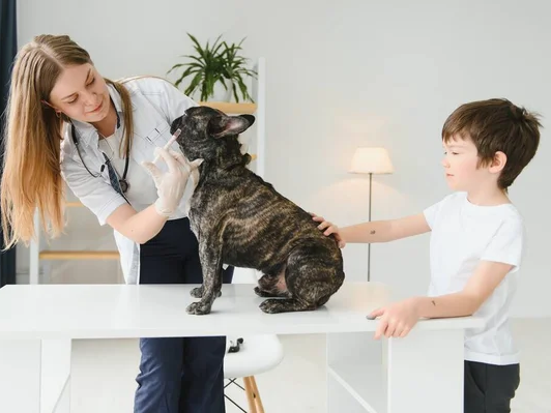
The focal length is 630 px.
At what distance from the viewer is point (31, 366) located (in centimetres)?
133

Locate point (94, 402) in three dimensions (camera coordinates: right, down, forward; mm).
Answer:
(-903, 978, 3138)

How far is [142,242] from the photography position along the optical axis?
1650 millimetres

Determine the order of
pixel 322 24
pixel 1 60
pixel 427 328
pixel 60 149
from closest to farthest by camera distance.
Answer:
pixel 427 328
pixel 60 149
pixel 1 60
pixel 322 24

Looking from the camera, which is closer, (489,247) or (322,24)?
(489,247)

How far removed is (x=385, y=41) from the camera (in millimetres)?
4782

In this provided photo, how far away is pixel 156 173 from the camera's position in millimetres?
1468

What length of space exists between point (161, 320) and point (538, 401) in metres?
2.47

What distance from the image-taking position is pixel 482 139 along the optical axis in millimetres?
1534

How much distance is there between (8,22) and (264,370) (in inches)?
117

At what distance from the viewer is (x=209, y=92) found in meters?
4.00

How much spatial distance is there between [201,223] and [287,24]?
346 cm

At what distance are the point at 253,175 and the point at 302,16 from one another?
3413 millimetres

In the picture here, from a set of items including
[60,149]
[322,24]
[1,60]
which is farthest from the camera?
[322,24]

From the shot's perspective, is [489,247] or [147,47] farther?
[147,47]

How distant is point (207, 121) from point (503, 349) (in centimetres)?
92

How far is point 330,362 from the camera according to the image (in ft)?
6.30

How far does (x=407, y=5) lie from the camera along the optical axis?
4.80 metres

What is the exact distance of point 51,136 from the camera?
1.67 metres

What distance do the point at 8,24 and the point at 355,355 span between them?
3252 millimetres

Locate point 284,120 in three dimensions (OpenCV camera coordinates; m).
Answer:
(0.07, -0.64, 4.66)

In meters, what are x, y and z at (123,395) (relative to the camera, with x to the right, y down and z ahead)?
(-0.78, 0.97, 3.21)

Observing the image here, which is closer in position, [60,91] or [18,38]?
[60,91]
